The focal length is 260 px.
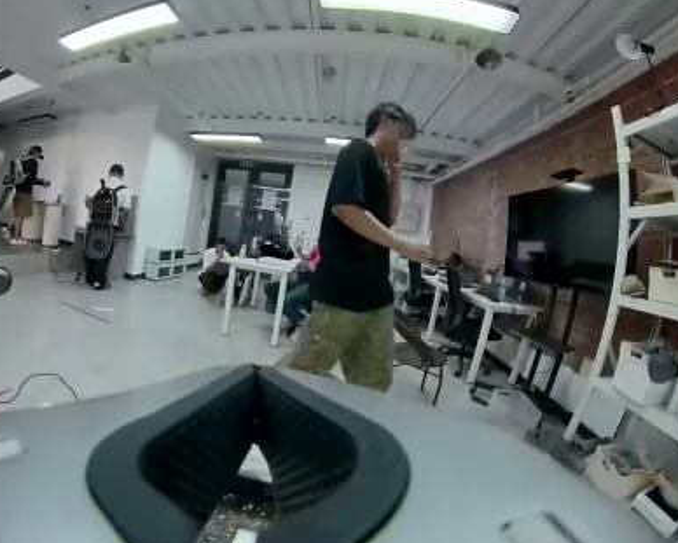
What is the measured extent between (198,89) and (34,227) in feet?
12.45

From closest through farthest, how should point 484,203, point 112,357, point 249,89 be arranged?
point 112,357
point 249,89
point 484,203

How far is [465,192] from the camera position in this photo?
4.22 meters

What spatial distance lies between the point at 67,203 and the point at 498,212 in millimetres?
6566

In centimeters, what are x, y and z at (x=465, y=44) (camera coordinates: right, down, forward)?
(124.3, -186.2, 181.5)

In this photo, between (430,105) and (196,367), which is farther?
(430,105)

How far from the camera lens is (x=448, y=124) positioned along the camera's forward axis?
3472 millimetres

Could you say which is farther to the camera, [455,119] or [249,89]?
[455,119]

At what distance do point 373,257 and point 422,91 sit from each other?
2772mm

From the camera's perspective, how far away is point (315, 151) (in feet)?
14.33

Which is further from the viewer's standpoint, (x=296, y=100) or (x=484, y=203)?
(x=484, y=203)

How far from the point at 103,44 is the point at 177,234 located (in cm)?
335.1

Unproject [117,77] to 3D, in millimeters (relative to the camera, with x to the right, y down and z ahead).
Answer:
(-2681, -2505, 2010)

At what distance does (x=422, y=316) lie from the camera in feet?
14.02

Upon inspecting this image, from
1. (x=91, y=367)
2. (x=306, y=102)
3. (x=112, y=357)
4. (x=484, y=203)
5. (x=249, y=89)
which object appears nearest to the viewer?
(x=91, y=367)

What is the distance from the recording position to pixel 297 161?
15.207 feet

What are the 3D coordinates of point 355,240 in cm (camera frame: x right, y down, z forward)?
(5.9, -10.7, 92.6)

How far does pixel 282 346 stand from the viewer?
2.46 m

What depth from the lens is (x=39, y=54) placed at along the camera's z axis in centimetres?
109.4

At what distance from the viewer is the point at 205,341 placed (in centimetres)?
212.1

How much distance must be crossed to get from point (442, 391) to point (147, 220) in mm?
4254

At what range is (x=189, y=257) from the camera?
465.0 cm

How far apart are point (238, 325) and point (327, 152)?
330.6cm
